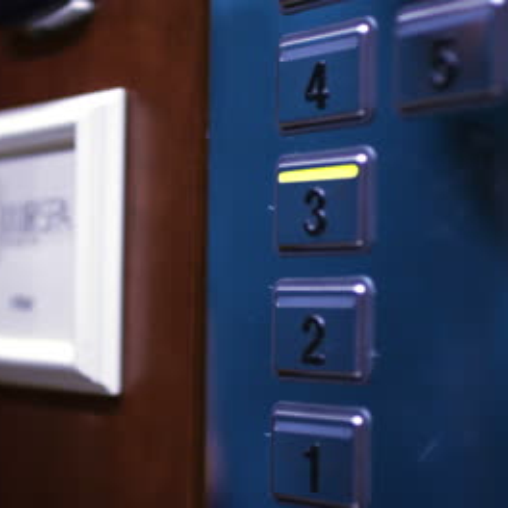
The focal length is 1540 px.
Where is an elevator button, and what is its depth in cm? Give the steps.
Location: (328, 76)
Edges: (285, 131), (370, 18)
Size in pixels = sqrt((370 - 285)^2 + (131 - 18)^2) = 141 px
Real size ≈ 3.6 cm
Distance from the camera = focal length * real size / size in pixels = 1540 * 3.6 / 141 = 39.3 cm
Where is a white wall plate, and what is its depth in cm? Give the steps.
Location: (39, 247)
Edges: (31, 385), (47, 104)
Size in pixels = sqrt((47 - 31)^2 + (385 - 104)^2) = 281 px
Real size ≈ 8.7 cm
Distance from the camera = focal length * real size / size in pixels = 1540 * 8.7 / 281 = 47.7 cm
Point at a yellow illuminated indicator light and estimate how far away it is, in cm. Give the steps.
Location: (322, 174)
Edges: (279, 177), (358, 170)
Size in pixels = sqrt((358 - 279)^2 + (177 - 170)^2) = 79 px
Real size ≈ 2.0 cm
Distance from the camera = focal length * real size / size in pixels = 1540 * 2.0 / 79 = 39.0 cm
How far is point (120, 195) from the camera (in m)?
0.447
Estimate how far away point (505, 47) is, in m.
0.353
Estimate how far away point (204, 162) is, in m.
0.424
